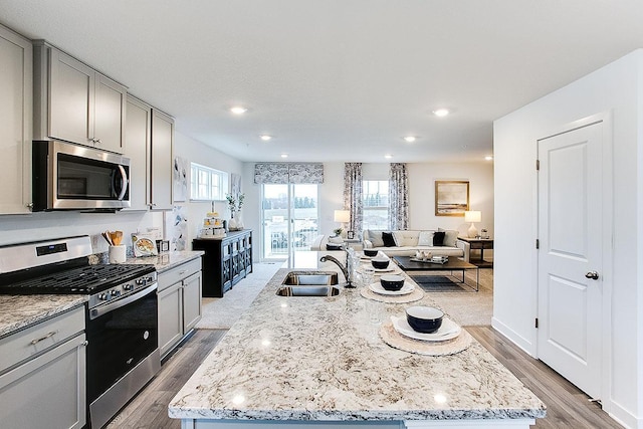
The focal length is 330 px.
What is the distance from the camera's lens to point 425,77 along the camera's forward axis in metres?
2.53

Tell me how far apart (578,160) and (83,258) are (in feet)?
13.0

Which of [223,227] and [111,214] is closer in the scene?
[111,214]

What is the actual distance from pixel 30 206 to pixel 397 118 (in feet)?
10.8

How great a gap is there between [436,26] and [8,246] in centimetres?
285

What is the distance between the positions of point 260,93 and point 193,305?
2.30m

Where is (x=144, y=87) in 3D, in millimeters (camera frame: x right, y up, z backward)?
(-1490, 1064, -2781)

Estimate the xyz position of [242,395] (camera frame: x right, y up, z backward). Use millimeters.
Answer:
(-211, -484, -886)

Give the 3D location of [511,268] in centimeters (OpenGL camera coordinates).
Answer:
(202, -57, -351)

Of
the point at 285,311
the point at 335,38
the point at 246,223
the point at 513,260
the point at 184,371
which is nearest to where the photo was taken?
the point at 285,311

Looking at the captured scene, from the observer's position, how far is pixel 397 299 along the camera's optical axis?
1759mm

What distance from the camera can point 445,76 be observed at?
2.50 metres

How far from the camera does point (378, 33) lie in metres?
1.88

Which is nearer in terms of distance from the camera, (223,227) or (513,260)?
(513,260)

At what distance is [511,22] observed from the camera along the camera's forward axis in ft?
5.71

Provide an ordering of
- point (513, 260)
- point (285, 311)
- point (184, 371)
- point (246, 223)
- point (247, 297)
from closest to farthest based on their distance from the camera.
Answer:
point (285, 311) → point (184, 371) → point (513, 260) → point (247, 297) → point (246, 223)

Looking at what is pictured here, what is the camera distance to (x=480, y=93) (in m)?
2.88

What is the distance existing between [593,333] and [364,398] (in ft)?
8.09

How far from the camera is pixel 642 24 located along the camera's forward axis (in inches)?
70.0

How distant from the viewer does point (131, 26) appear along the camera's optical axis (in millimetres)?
1808

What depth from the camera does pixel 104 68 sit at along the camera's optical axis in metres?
2.38

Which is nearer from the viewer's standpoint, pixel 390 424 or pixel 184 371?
pixel 390 424

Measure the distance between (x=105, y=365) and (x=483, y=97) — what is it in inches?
141
